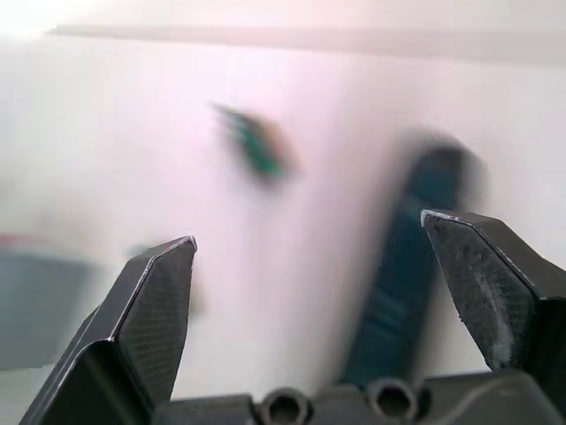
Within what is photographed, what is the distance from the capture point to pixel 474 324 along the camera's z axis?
0.261 feet

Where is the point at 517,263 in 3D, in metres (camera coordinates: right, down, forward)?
(0.045, 0.010, 0.066)

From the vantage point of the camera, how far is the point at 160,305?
76 mm

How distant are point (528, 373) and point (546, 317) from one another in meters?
0.013

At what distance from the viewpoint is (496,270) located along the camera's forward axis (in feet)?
0.227

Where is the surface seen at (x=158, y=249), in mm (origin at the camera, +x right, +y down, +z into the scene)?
(-33, 10, 91)

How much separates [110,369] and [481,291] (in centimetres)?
7.7

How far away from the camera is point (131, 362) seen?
62 mm

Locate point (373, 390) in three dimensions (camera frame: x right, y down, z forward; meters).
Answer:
(0.016, 0.032, 0.061)

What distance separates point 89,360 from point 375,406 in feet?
0.162

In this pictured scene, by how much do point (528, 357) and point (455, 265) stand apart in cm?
2.8

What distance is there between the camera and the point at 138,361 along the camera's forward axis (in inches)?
2.53

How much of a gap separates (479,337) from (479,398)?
3.1cm

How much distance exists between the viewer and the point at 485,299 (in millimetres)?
74

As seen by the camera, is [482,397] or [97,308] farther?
[97,308]

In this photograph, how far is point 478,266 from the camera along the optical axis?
0.250 ft

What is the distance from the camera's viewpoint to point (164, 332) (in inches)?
3.02

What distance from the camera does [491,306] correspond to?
0.072 metres
